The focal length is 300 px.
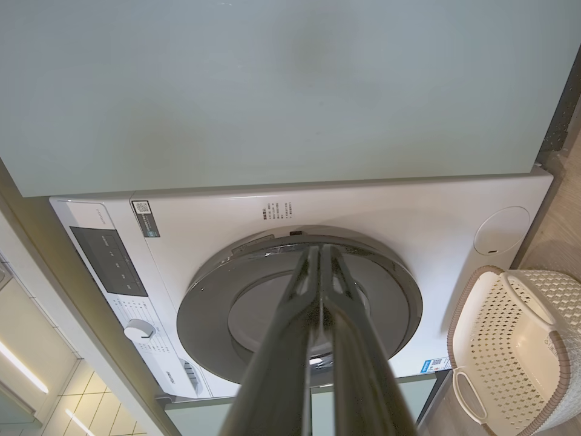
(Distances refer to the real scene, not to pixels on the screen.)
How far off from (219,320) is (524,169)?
63.0 centimetres

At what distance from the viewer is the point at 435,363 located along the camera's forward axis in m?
0.763

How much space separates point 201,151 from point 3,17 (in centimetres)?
24.5

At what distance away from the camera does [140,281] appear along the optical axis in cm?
55.2

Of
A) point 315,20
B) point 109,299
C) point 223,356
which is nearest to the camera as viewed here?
point 315,20

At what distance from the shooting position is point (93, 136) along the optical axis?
0.407m

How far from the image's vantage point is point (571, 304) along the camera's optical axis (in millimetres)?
391

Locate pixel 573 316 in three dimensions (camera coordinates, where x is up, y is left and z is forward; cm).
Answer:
(-14.1, -40.2, 37.2)

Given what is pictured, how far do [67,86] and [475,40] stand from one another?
19.99 inches

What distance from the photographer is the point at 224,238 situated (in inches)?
20.11

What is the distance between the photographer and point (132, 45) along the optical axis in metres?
0.354

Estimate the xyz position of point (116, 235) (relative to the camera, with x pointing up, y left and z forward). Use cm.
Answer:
(-2.8, 27.2, 49.5)

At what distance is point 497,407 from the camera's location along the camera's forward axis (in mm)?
525

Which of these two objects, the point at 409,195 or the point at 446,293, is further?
the point at 446,293

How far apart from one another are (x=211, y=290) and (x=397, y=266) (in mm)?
331

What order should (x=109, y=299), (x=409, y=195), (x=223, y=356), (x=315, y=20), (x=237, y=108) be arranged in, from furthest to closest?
(x=223, y=356) → (x=109, y=299) → (x=409, y=195) → (x=237, y=108) → (x=315, y=20)

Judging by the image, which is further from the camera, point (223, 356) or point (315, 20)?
point (223, 356)

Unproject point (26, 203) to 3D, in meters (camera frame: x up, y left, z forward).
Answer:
(0.021, 0.393, 0.473)

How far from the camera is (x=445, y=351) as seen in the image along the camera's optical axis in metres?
0.732

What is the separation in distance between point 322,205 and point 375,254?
4.72 inches

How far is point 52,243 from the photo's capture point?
0.509 metres

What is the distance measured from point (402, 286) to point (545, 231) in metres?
0.303

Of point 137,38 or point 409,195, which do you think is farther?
point 409,195
